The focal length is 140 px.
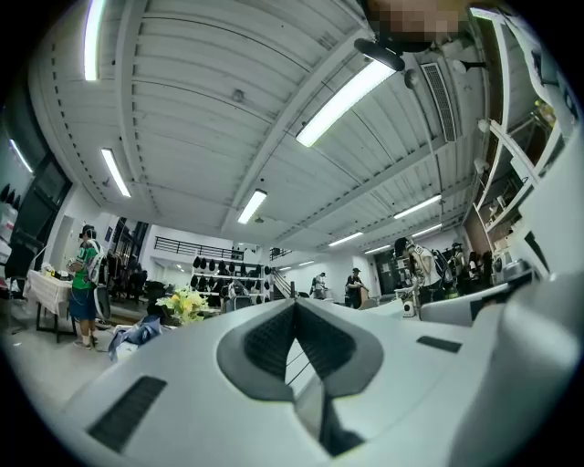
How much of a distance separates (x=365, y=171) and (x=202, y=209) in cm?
346.8

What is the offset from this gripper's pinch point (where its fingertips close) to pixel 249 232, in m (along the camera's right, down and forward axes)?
(-1.350, -0.070, 4.043)

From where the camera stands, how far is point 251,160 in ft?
6.031

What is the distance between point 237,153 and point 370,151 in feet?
6.353

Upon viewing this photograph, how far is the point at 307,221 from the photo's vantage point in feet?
11.683

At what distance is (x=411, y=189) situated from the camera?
245.7 centimetres

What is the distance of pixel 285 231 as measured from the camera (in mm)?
4196

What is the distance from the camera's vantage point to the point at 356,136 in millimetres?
1533

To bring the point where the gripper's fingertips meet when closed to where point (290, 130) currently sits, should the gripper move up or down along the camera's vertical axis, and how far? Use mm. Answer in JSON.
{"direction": "up", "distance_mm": 1322}

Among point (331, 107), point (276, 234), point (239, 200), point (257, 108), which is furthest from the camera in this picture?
point (276, 234)

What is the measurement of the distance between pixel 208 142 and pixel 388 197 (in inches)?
141.00

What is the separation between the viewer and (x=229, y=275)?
305.7 centimetres

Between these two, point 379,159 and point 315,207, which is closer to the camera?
point 379,159

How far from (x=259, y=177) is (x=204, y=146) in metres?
0.967

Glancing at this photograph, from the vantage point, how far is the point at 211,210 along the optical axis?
2895 millimetres

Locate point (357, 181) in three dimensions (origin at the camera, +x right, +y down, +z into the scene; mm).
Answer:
(1184, -954, 2320)

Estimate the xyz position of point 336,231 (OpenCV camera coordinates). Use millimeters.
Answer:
(1391, -47, 4311)

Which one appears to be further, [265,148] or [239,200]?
[239,200]

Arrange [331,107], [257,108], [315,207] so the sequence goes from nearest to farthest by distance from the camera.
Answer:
[331,107], [257,108], [315,207]

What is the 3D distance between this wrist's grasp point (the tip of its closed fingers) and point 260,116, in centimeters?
184.6

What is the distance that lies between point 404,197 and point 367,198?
1045mm

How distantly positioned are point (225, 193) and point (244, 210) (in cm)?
52.3

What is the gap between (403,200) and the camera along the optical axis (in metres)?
2.842

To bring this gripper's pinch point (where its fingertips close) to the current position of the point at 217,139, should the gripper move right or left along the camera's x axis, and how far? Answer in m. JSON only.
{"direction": "left", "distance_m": 0.985}

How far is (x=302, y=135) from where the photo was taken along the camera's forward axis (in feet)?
4.018

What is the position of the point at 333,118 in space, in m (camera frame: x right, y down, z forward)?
(0.379, -1.073, 1.041)

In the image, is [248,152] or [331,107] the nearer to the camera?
[331,107]
